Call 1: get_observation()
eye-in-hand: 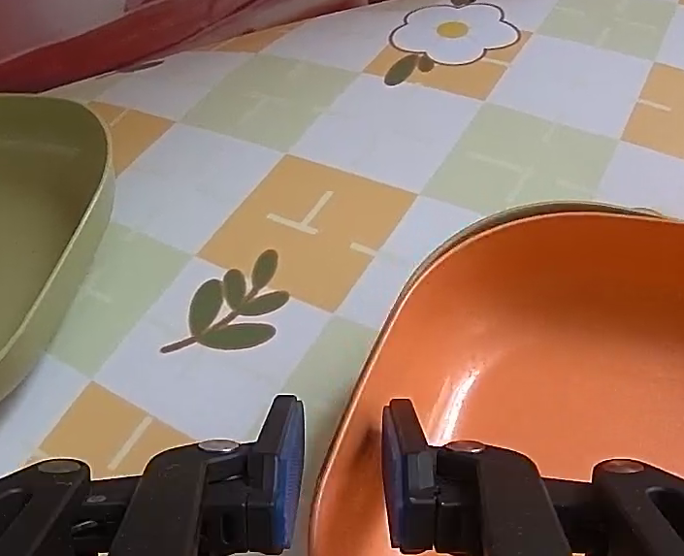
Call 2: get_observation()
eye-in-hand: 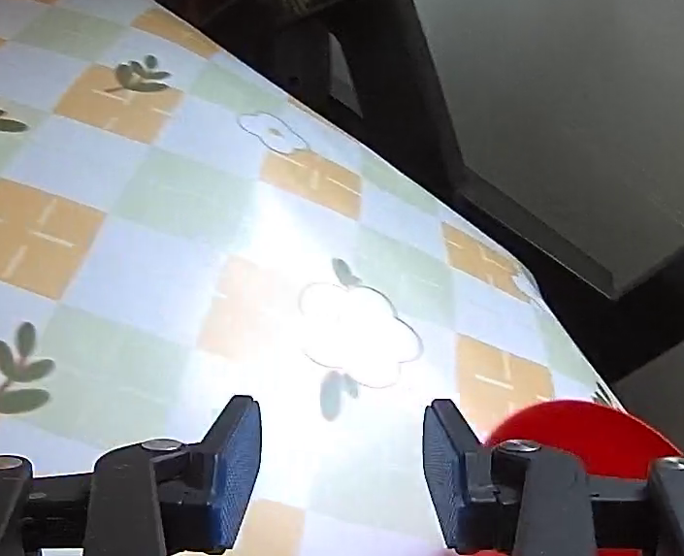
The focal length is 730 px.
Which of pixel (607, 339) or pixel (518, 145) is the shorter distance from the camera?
pixel (607, 339)
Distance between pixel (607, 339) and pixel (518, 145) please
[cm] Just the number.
41.7
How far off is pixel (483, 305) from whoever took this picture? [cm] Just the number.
34.7
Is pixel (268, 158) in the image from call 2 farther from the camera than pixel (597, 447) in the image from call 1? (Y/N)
Y
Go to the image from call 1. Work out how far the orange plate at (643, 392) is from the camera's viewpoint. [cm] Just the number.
18.7
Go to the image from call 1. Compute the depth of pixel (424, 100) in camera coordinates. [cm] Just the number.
29.6
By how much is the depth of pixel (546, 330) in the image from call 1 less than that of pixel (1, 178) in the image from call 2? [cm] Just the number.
8.5
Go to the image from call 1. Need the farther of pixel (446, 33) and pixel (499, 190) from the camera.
pixel (446, 33)
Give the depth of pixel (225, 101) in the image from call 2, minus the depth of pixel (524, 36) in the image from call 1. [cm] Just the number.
6.4
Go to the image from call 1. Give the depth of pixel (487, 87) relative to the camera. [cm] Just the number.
30.0
